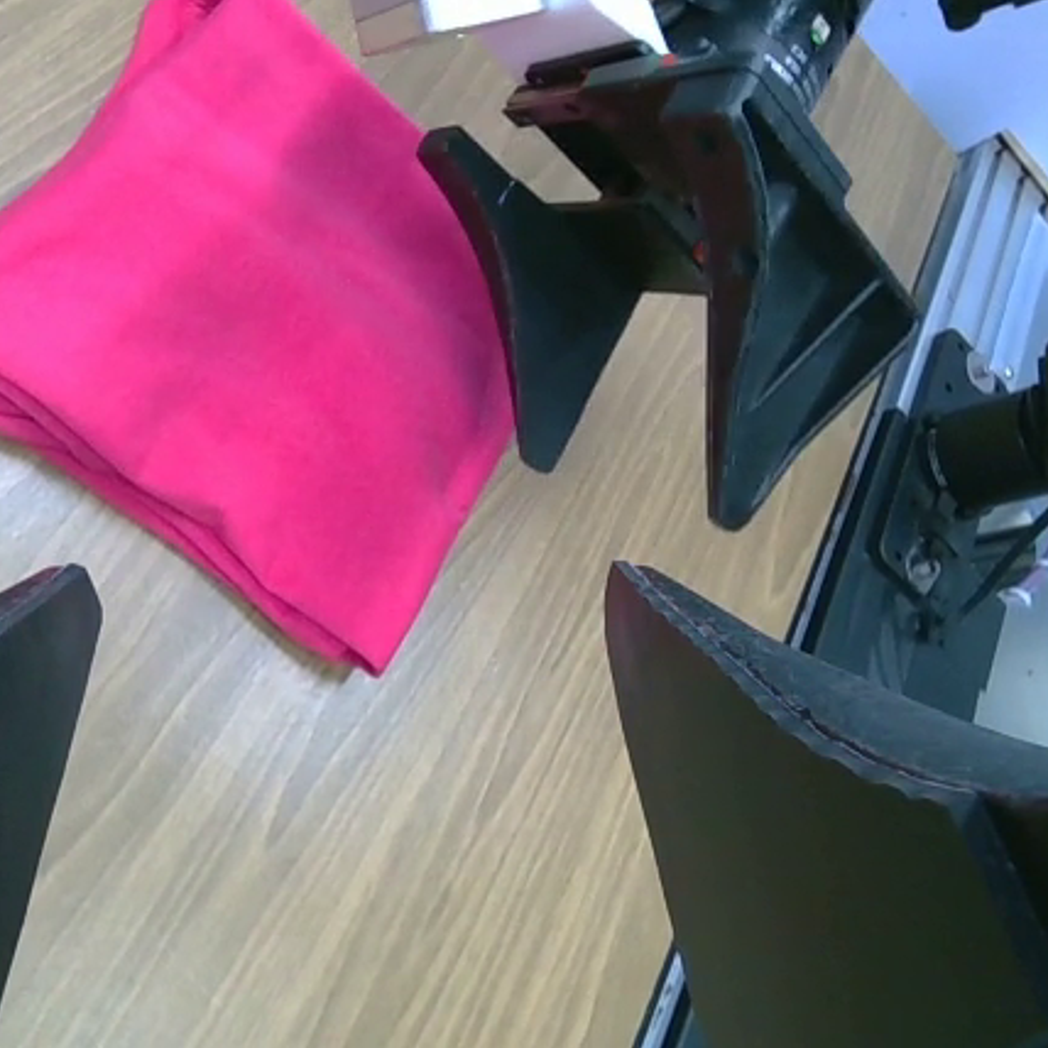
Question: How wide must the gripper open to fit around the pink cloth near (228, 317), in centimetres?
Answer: Approximately 20.2 centimetres

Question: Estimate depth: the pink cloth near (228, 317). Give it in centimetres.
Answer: Approximately 35.6 centimetres

